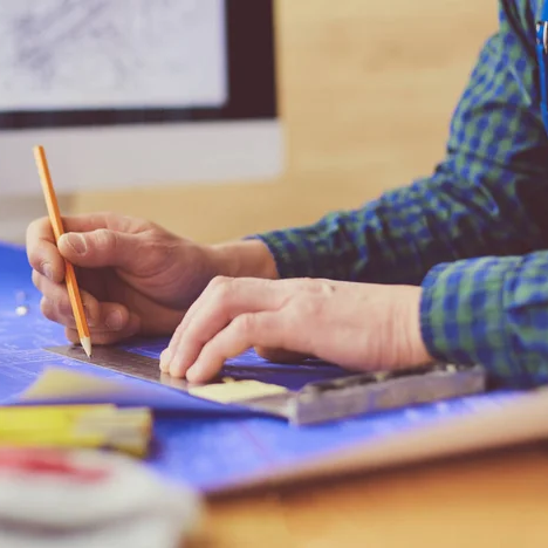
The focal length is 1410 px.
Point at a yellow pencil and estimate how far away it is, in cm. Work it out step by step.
Location: (57, 233)
Edge pixels: (36, 146), (88, 355)
Apparent span = sqrt((88 - 36)**2 + (355 - 146)**2) = 215 px
Actual span ~ 16.8 cm
Depth = focal length * actual span / apparent span = 1410 * 16.8 / 215 = 110.2 cm
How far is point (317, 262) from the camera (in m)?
1.250
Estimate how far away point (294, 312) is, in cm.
91.2
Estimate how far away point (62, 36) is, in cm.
144.4
